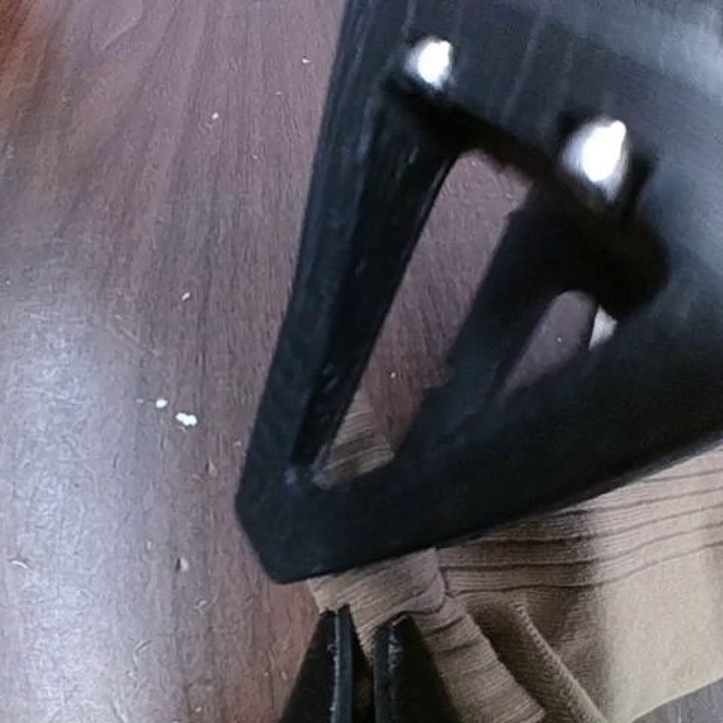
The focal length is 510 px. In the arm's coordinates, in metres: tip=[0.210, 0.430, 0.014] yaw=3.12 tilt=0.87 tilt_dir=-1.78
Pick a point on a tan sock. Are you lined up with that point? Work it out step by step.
Tan sock: pixel (601, 609)
Spot straight below the gripper: (356, 628)
Offset right in the picture ≈ 0.063 m
Offset up in the picture ≈ -0.002 m
Picture right, in the arm's axes = (cos(yaw), sin(yaw)) = (cos(3.12), sin(3.12)) = (-1.000, 0.022)
Picture up, in the arm's axes = (-sin(yaw), cos(yaw)) = (-0.022, -1.000)
Move = offset right * picture right + offset up * picture up = 0.063 * (-1.000, 0.022) + (-0.002) * (-0.022, -1.000) = (-0.063, 0.003) m
Target = tip + move = (0.210, 0.430) + (-0.063, 0.003) = (0.147, 0.433) m
Distance to move = sqrt((-0.063)^2 + 0.003^2) = 0.063 m
Lined up (within 0.02 m)? 0.063 >= 0.02, so no
